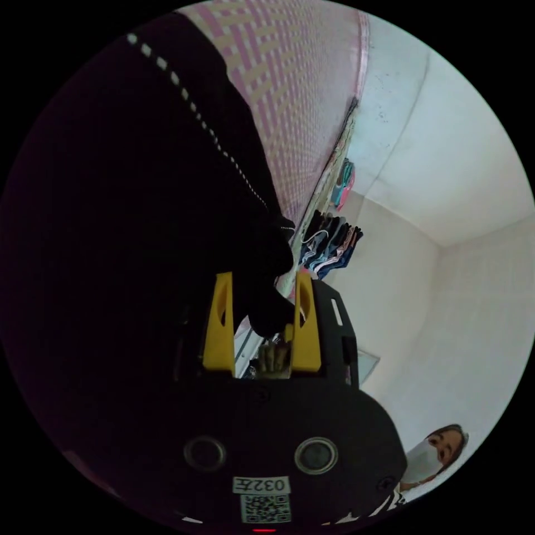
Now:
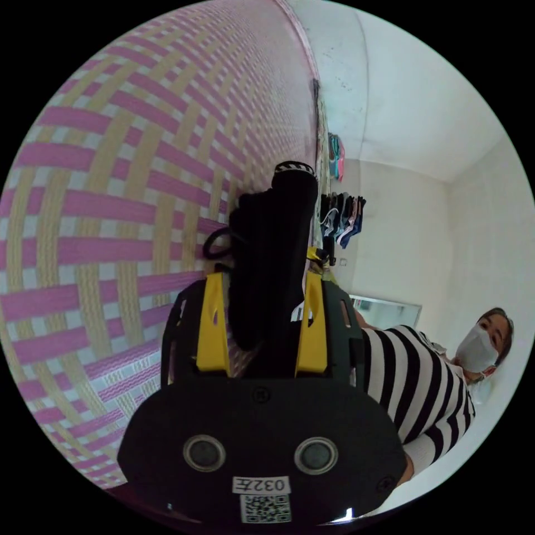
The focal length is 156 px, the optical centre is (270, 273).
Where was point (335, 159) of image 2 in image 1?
[342, 185]
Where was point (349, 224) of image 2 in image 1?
[336, 254]
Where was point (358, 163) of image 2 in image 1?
[361, 200]
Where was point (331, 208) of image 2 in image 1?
[321, 229]
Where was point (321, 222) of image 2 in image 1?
[304, 241]
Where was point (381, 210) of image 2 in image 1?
[369, 253]
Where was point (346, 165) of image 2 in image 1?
[350, 197]
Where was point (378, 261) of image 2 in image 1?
[349, 302]
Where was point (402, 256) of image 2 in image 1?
[375, 304]
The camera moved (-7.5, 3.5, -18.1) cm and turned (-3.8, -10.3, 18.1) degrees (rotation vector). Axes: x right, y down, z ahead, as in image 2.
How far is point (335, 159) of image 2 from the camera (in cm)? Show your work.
Match in image 1: (342, 185)
Lens distortion: too large to triangulate
Depth by eye ≈ 133.3 cm
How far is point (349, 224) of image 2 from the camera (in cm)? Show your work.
Match in image 1: (336, 254)
Lens distortion: too large to triangulate
Depth by eye ≈ 83.4 cm
